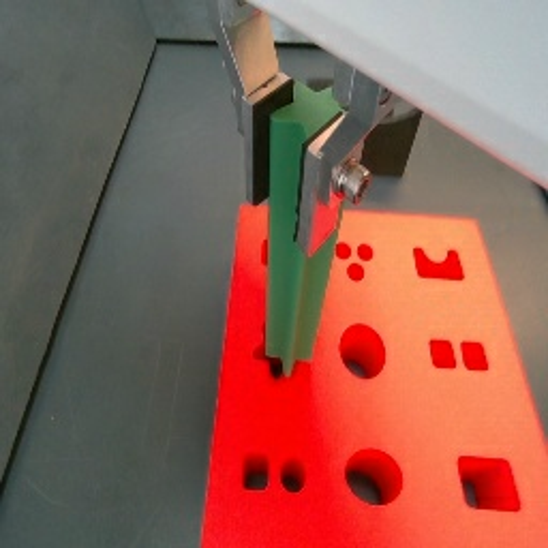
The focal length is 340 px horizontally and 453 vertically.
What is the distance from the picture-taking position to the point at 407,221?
0.320m

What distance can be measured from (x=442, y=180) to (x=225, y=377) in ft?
1.095

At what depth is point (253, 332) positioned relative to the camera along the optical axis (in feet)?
0.877

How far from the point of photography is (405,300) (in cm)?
28.1

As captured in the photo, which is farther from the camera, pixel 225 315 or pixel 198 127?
pixel 198 127

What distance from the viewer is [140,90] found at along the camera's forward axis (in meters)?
0.504

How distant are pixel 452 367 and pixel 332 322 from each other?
0.315 feet

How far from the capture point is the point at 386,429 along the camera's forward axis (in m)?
0.234

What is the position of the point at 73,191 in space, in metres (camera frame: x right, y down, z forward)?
(-0.213, -0.070, 0.366)

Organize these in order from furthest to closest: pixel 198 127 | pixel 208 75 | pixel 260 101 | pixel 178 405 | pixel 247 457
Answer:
pixel 208 75 → pixel 198 127 → pixel 178 405 → pixel 247 457 → pixel 260 101

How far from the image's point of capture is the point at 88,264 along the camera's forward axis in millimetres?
359

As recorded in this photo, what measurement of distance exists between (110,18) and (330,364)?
48.3 cm

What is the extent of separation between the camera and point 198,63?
21.16 inches

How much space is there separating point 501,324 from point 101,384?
345 mm

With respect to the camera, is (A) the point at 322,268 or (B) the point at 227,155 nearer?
(A) the point at 322,268

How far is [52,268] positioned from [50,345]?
5.7 cm

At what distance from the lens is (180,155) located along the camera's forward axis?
0.437 meters

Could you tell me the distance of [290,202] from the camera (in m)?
0.149

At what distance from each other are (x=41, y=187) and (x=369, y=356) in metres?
0.342

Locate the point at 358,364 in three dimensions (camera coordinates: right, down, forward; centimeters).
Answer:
(8.1, 5.9, 29.9)

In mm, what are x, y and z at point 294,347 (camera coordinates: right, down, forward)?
(18, 35, 220)

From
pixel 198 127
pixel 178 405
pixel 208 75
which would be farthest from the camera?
pixel 208 75

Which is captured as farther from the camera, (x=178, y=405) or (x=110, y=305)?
(x=110, y=305)
